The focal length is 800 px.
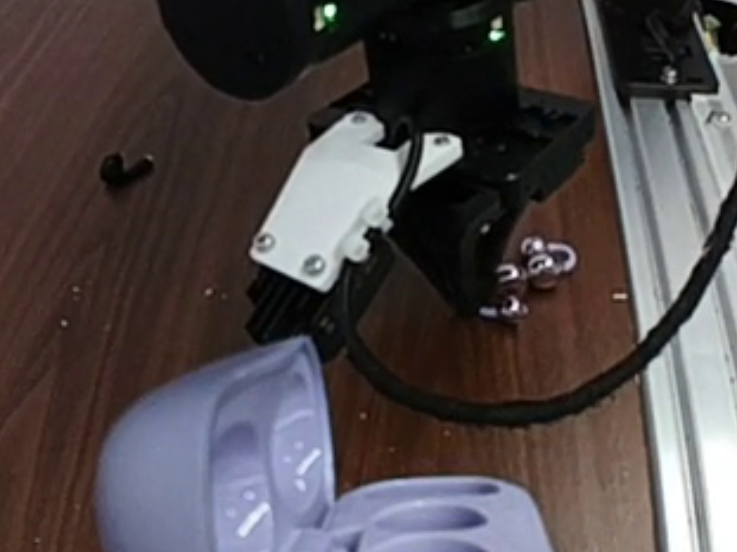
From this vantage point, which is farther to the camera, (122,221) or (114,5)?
(114,5)

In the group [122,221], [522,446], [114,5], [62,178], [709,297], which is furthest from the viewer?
[114,5]

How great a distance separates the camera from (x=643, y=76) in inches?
18.64

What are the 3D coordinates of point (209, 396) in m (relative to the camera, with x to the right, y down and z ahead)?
(-0.015, 0.011, 0.072)

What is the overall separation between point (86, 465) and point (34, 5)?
46.2 centimetres

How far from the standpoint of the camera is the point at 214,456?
0.068 m

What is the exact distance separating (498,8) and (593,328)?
6.41 inches

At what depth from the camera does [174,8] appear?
21.6 cm

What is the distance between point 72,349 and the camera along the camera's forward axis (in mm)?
368

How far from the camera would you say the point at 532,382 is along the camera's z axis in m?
0.341

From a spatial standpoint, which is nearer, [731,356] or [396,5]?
[396,5]

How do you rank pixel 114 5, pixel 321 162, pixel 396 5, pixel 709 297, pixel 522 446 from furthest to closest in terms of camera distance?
pixel 114 5, pixel 709 297, pixel 522 446, pixel 321 162, pixel 396 5

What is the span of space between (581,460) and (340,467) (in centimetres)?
9.8

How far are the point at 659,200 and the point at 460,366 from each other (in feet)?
0.500

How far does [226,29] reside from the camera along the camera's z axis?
20.8 centimetres

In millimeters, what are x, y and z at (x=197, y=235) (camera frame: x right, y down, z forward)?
(-90, -21, 416)

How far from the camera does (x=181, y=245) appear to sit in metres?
0.411

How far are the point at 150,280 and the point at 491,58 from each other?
214 mm

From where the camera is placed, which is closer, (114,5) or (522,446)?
(522,446)

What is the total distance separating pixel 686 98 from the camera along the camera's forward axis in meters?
0.468

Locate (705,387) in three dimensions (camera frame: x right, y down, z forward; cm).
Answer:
(14.8, 5.1, 32.9)

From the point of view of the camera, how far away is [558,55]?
0.513 metres

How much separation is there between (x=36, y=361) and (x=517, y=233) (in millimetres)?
248
